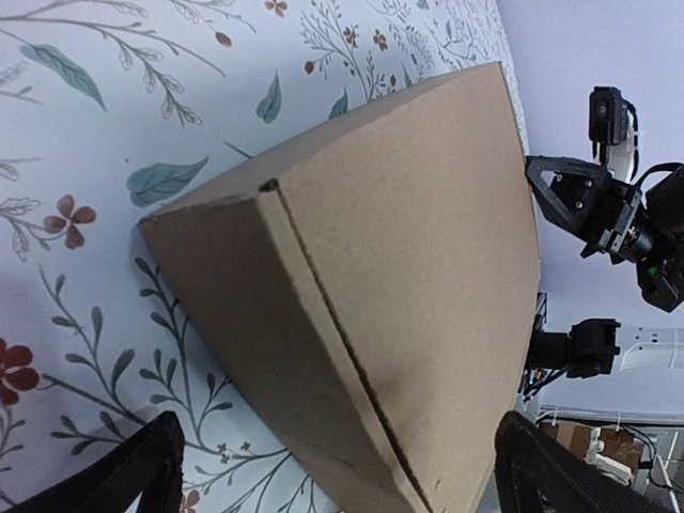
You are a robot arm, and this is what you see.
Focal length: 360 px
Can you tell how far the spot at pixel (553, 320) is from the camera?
70.1 cm.

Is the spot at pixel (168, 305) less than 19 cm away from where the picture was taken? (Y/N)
Y.

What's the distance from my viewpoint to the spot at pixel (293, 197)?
6.9 cm.

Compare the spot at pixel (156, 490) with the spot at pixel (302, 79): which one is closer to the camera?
The spot at pixel (156, 490).

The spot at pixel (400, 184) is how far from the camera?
10.0 cm.

